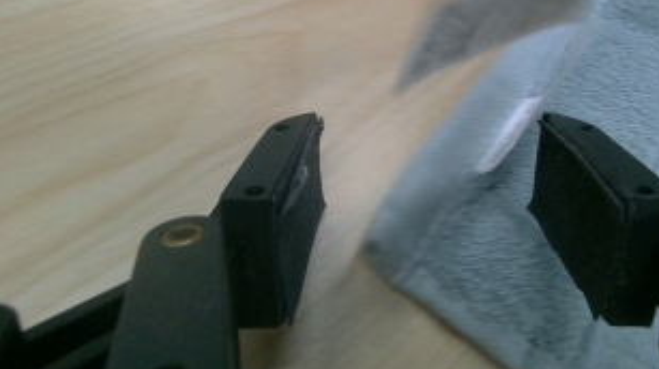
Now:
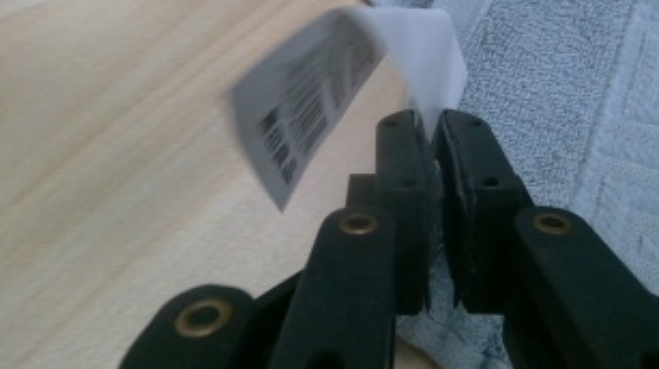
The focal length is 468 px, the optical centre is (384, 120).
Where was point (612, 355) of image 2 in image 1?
on the gripper
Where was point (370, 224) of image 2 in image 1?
on the gripper
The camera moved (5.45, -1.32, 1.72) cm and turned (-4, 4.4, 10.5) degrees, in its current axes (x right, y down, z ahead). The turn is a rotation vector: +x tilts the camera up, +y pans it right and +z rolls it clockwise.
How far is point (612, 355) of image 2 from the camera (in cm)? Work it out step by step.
Same point in image 1: it moves with the camera, so can't triangulate
Estimated depth ≈ 4.7 cm
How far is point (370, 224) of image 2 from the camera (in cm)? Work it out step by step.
Same point in image 1: it moves with the camera, so can't triangulate
Estimated depth ≈ 7.2 cm
